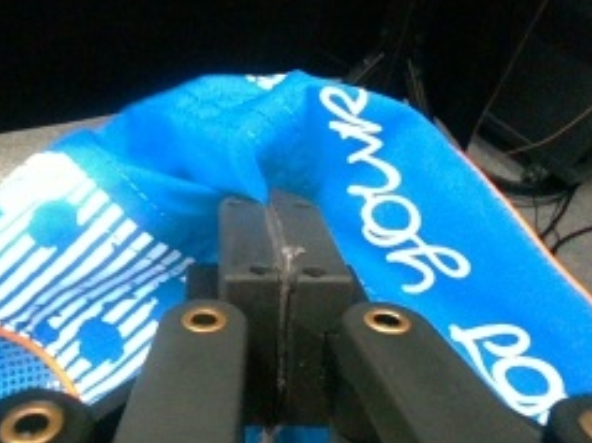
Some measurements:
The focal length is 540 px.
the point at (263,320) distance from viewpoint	0.083m
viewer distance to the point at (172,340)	0.068m
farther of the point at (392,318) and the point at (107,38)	The point at (107,38)
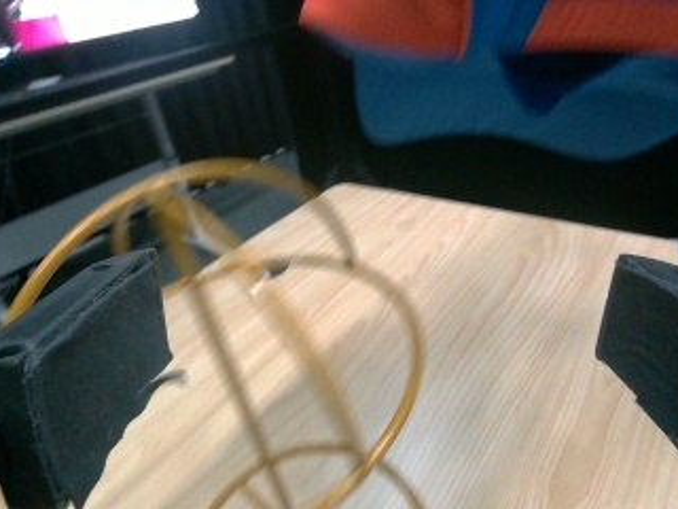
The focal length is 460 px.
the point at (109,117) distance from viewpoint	1.913m
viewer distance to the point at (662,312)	0.076m
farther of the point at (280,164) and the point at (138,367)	The point at (280,164)
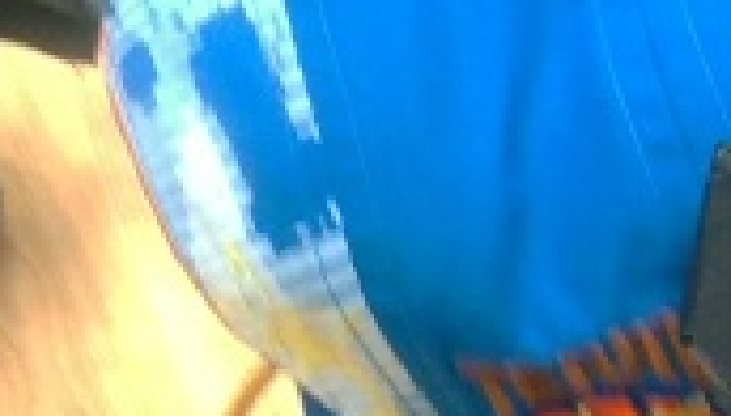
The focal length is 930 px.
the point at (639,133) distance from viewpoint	0.132m
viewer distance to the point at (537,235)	0.133m
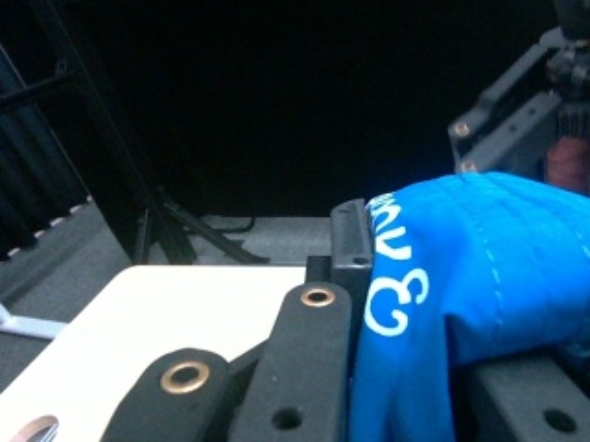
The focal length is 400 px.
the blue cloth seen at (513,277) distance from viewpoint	0.059m
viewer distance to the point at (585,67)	0.143m
